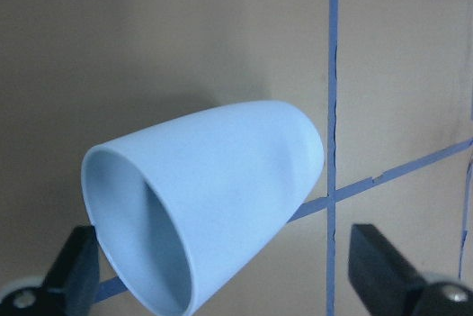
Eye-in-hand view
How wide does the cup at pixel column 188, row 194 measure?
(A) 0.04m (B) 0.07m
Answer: B
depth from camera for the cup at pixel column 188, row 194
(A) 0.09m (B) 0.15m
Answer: B
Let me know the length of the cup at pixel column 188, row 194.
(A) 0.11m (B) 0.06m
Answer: A
